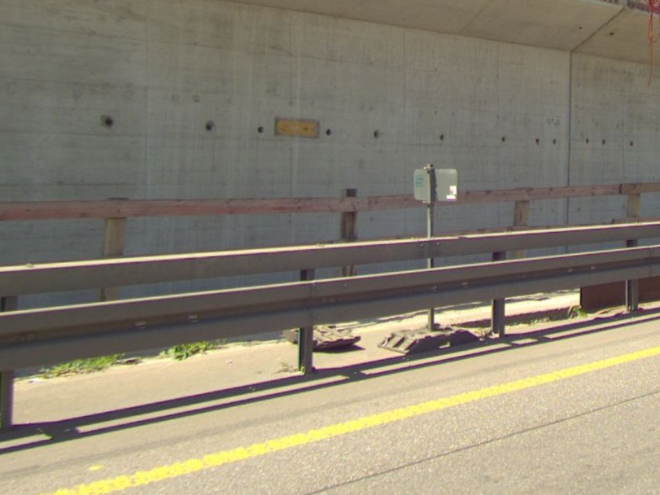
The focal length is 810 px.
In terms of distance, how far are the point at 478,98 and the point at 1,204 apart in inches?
272

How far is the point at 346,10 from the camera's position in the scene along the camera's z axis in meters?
10.1

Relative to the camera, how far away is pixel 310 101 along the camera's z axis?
10.1m

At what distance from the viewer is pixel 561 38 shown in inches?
477

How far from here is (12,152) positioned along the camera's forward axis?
8394 millimetres

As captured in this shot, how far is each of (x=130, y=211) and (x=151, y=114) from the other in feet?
6.81

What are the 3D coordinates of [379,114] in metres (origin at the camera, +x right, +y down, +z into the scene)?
(0.67, -1.70, 10.65)

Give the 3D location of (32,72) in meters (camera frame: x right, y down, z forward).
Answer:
(-2.90, -1.69, 8.40)

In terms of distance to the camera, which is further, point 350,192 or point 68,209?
point 350,192

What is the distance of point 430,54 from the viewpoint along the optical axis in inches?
433

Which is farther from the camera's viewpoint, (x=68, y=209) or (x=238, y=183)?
(x=238, y=183)

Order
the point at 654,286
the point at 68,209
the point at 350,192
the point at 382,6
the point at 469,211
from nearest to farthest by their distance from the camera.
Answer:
1. the point at 68,209
2. the point at 350,192
3. the point at 654,286
4. the point at 382,6
5. the point at 469,211

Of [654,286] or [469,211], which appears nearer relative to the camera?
[654,286]

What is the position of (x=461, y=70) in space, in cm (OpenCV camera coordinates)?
(189, -244, 1134)

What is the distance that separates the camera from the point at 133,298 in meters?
9.11

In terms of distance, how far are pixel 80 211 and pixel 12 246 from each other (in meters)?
1.72

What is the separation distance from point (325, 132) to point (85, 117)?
9.36 ft

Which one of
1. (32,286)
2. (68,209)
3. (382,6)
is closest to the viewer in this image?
(32,286)

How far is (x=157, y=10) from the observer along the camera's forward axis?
9015mm

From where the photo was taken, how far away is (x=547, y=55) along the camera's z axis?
1222cm

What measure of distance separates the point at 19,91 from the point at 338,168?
374cm

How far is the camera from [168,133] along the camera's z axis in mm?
9160

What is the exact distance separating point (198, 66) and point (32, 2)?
1772 mm
